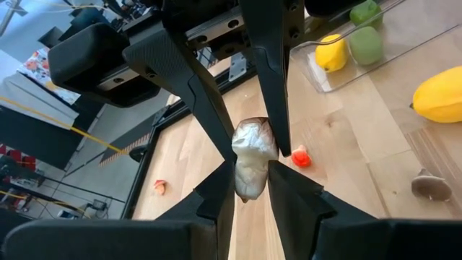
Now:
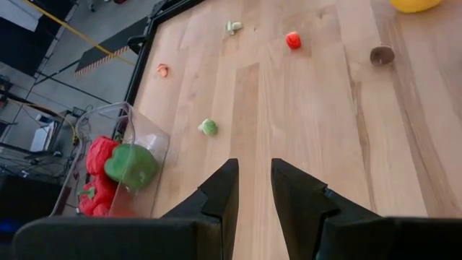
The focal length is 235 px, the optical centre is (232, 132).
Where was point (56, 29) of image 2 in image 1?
[88, 125]
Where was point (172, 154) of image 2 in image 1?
out of view
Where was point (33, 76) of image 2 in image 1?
[64, 169]
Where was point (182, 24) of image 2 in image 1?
[183, 131]
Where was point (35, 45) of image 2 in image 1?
[70, 141]
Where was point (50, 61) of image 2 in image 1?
[79, 154]
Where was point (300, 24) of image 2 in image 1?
[306, 133]
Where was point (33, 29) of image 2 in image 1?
[69, 128]
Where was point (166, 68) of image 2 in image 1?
[164, 185]
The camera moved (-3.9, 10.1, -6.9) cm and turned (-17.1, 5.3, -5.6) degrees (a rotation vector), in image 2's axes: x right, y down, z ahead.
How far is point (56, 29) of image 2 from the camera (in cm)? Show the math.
Match in image 1: (88, 125)
Lens distortion: small
With the camera's turn undone = (88, 125) rotated by (17.1, -5.3, 5.6) degrees = (50, 31)
Parallax in x = 50 - 56 = -6 px, too small to triangulate
Depth by eye ~ 434.3 cm
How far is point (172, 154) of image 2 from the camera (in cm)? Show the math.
Match in image 1: out of view, so can't triangulate
Depth by eye ~ 44.7 cm
